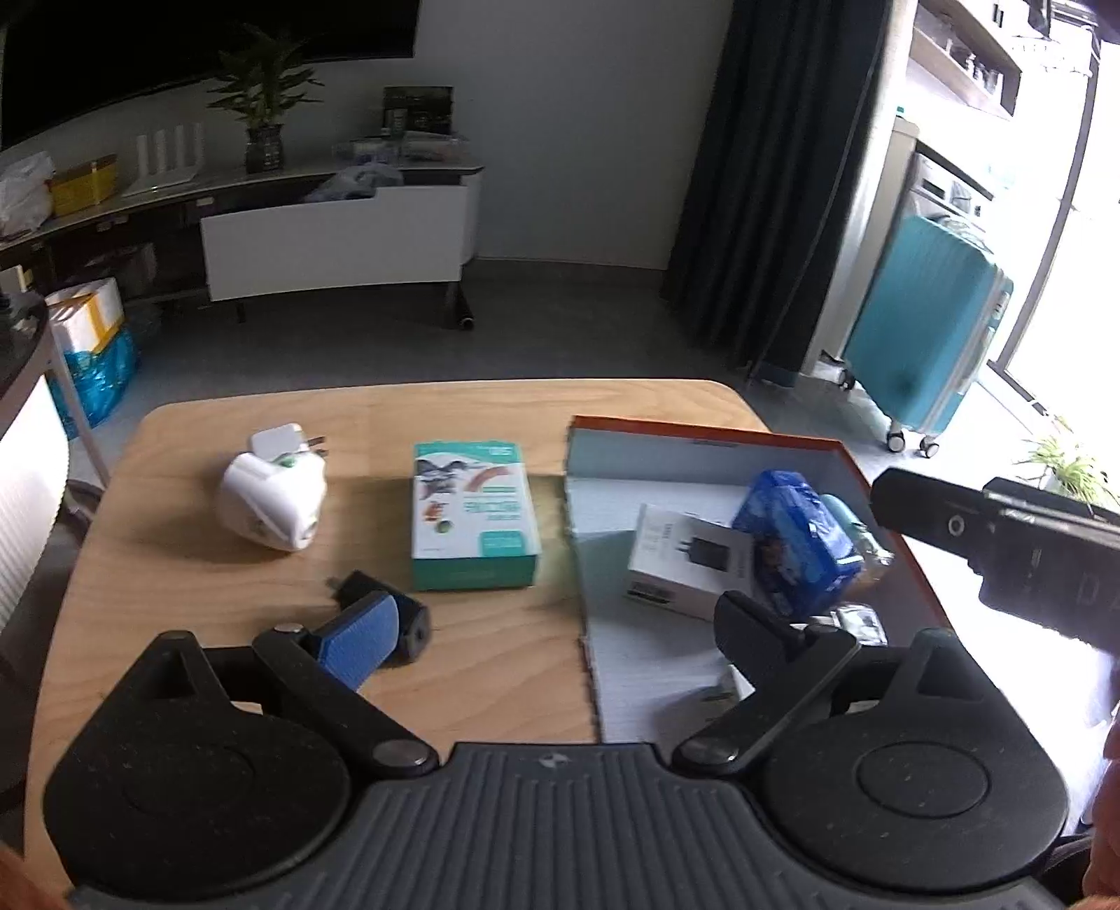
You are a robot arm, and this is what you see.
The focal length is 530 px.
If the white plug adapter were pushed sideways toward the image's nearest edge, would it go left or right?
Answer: left
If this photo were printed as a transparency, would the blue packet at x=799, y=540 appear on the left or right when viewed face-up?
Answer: right
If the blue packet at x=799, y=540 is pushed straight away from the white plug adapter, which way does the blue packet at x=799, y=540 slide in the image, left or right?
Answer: right
